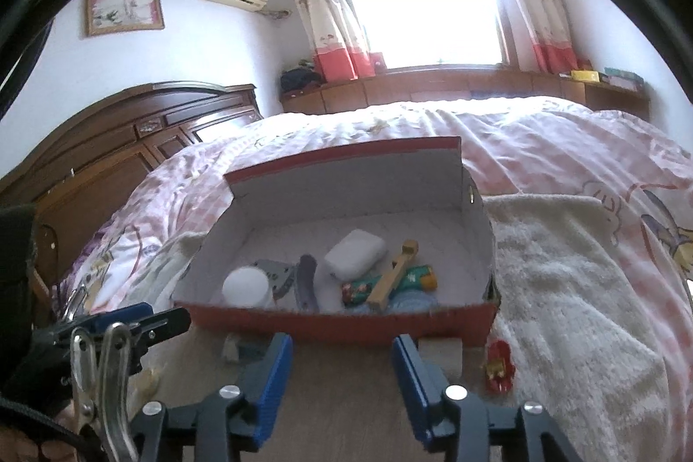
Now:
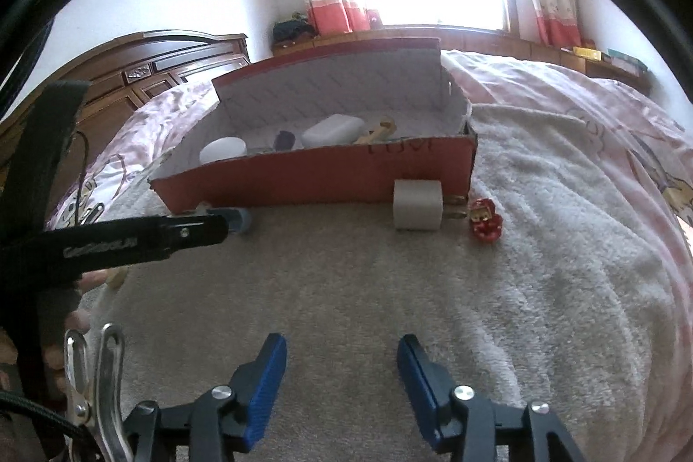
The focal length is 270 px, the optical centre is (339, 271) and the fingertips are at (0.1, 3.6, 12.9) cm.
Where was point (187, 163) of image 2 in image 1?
[208, 280]
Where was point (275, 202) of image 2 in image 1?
[303, 342]
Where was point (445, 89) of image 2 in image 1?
[466, 193]
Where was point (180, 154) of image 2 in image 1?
[199, 268]
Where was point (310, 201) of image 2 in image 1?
[338, 344]
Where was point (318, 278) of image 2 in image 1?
[350, 427]
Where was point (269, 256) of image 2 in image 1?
[303, 401]
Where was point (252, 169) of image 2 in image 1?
[280, 321]
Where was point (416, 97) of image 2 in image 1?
[437, 200]
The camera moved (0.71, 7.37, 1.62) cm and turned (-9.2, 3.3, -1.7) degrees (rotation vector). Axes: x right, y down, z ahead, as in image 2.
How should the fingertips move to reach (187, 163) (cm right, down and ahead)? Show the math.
Match in image 1: (208, 280)
Lens distortion: too large to triangulate
Depth by eye ≈ 24.8 cm
Right of the camera ≈ -17.0 cm
Down from the camera ≈ -12.0 cm
Offset = (right, down, depth) - fingertips = (-17.0, -12.0, 24.8) - (0.1, 3.6, 12.9) = (-17.1, -15.6, 11.9) cm
Between the fingers? no
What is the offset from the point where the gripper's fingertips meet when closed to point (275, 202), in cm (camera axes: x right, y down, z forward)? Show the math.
Match in image 1: (303, 342)
Lens distortion: small
Corrected for the turn = (303, 342) rotated by (9.2, -3.3, 1.7) degrees = (287, 296)
Parallax in y = 296 - 202 = 94 px
Pixels from centre = 296 - 271 = 25 px
Depth = (focal length · move down - pixels from centre · move ahead) / parallax = (270 · 7.37 - 25 · 1.62) / 94 = (1989.9 - 40.5) / 94 = 1949.4 / 94 = 20.7 cm
Right of the camera ≈ -5.1 cm
Down from the camera ≈ -5.5 cm
Offset = (right, down, depth) - fingertips = (-5.1, -5.5, 20.7) - (0.1, 3.6, 12.9) = (-5.2, -9.1, 7.8) cm
Between the fingers? no
